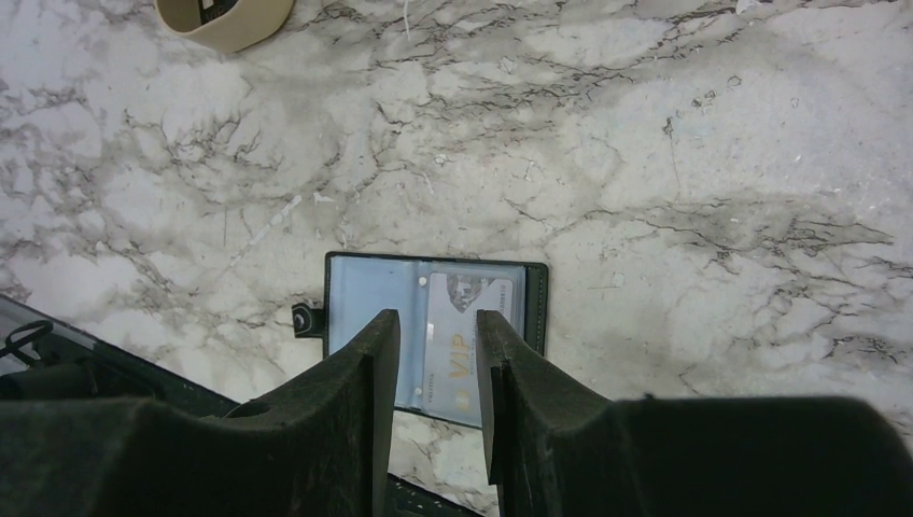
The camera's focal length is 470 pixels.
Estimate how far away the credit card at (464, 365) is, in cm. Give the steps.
Real size ~ 8.9 cm
Opposite edges: (460, 421), (472, 276)
Apparent size = sqrt((472 - 460)**2 + (421 - 276)**2) = 145 px
Distance = focal length * real size / apparent size = 470 * 8.9 / 145 = 28.8 cm
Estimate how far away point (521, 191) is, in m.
0.275
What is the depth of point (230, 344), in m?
0.377
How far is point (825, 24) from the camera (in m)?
0.215
